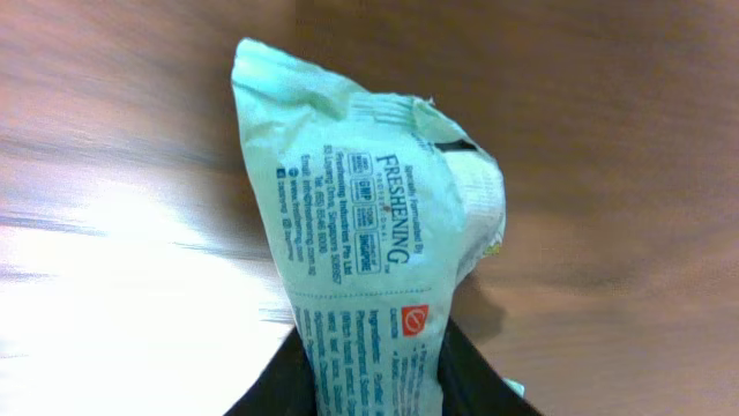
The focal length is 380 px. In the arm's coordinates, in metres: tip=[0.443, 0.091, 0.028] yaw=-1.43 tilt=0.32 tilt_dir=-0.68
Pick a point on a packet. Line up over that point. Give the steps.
Packet: pixel (378, 184)
Spot straight below the gripper: (365, 344)
Error right in the picture ≈ -0.001 m
Error up in the picture ≈ 0.044 m
Picture right, in the arm's axes = (cos(yaw), sin(yaw)) = (cos(-1.43), sin(-1.43)) = (0.140, -0.990)
Picture up, in the arm's axes = (-sin(yaw), cos(yaw)) = (0.990, 0.140)
Move = error right × picture right + error up × picture up = -0.001 × (0.140, -0.990) + 0.044 × (0.990, 0.140) = (0.043, 0.007) m
Target = tip + move = (0.443, 0.091) + (0.043, 0.007) = (0.486, 0.098) m
Distance to move = √(0.043² + 0.007²) = 0.044 m
Lined up before the move (within 0.02 m)? 0.044 ≥ 0.02, so no
